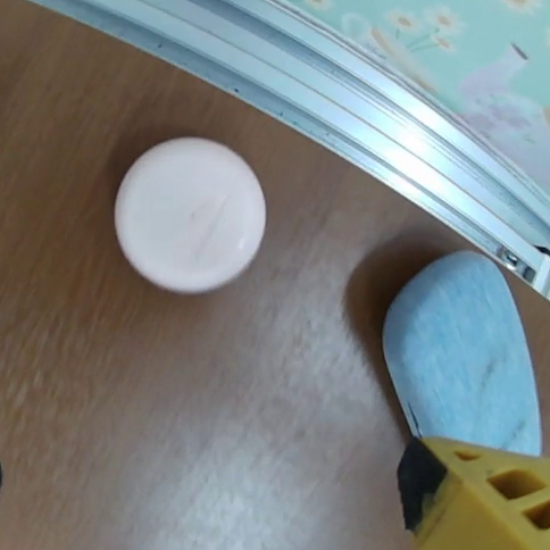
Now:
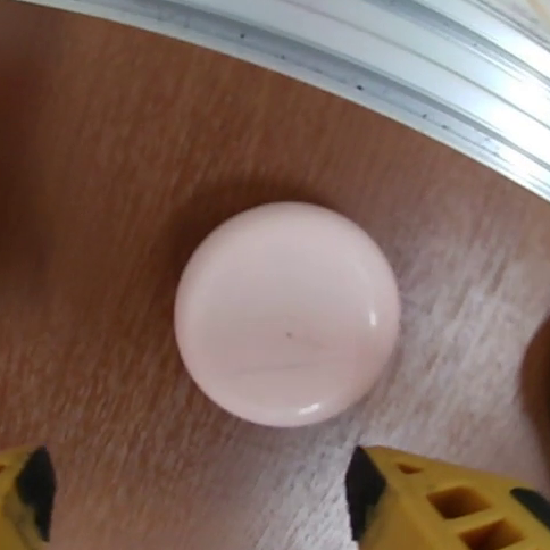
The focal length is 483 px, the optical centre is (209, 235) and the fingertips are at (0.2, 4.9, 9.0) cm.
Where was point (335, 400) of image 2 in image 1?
[215, 275]
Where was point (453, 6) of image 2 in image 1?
[319, 42]
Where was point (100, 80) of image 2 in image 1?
[64, 59]
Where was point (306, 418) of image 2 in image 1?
[195, 284]
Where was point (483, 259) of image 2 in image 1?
[312, 206]
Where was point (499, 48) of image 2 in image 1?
[350, 74]
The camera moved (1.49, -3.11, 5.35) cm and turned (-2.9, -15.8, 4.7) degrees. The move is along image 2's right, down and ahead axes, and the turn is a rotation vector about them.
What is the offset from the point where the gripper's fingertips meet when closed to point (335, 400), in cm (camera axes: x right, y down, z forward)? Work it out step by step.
Match in image 1: (215, 275)
Lens distortion: too large to triangulate
Estimated depth ≈ 9.2 cm
Right of the camera ≈ 2.6 cm
Down from the camera ≈ 3.4 cm
Offset = (right, down, depth) - fingertips = (2.6, 3.4, 9.2) - (0.2, 4.9, 9.0) = (2.4, -1.5, 0.2) cm
Between the fingers? maybe
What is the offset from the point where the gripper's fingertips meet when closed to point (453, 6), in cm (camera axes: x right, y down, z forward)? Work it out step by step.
Match in image 1: (319, 42)
Lens distortion: too large to triangulate
Estimated depth ≈ 13.4 cm
Right of the camera ≈ 8.5 cm
Down from the camera ≈ -7.9 cm
Offset = (right, down, depth) - fingertips = (8.5, -7.9, 13.4) - (0.2, 4.9, 9.0) = (8.3, -12.8, 4.4) cm
Between the fingers? no
